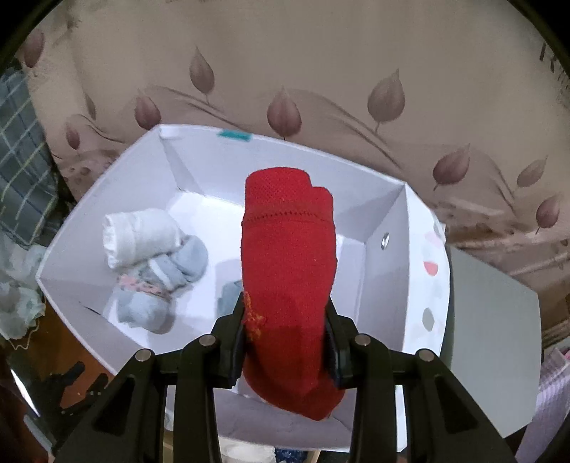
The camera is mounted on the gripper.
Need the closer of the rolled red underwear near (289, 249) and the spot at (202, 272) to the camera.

The rolled red underwear near (289, 249) is in front.

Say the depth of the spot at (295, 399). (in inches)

It's roughly 3.4 inches from the lens.

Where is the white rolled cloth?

Inside the open white box

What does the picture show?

A black gripper holds a rolled red cloth over an open white box that has some rolled white and grayish-blue cloth items inside.

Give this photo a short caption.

Gripper holding red cloth over box

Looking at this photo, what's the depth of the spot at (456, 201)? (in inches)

Depth: 12.7 inches.

